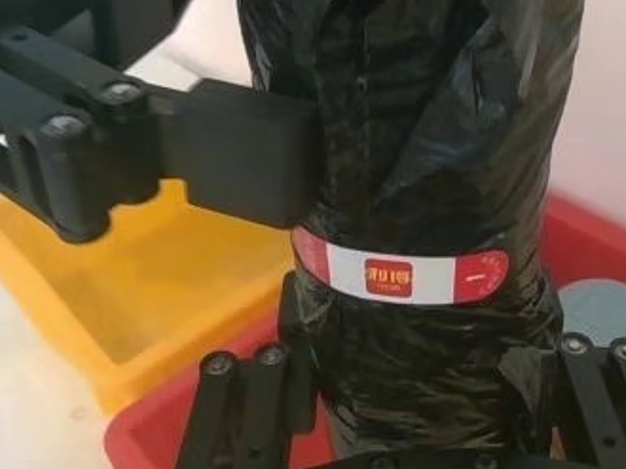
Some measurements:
Q1. In three-dimensional space, how far apart are the spot at x=42, y=426 and the spot at x=450, y=179?
A1. 34.5 centimetres

Q2. i need the depth for the garbage bag at x=423, y=23
A2. 9.7 centimetres

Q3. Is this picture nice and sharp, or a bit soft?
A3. A bit soft

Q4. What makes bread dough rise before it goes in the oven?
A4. Yeast

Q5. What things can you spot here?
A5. Black plastic bundle, red and white label, yellow container, red container, black gripper parts

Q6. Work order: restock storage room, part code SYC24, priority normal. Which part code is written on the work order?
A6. SYC24

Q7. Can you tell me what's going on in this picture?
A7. A black gripper is around a bundle of shiny black plastic with a red and white label, with a yellow and a red container behind it.

